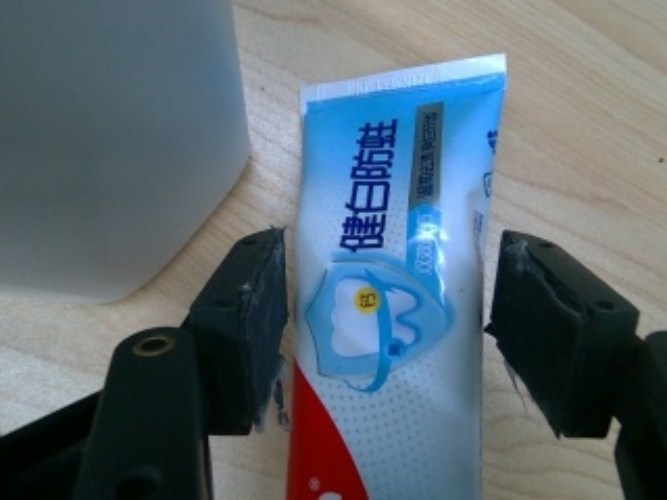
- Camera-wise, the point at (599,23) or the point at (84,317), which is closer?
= point at (84,317)
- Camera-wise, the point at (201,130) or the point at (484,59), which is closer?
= point at (201,130)
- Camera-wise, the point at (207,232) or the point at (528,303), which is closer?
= point at (528,303)
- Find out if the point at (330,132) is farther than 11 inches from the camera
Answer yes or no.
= no
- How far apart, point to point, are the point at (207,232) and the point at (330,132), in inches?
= 1.7
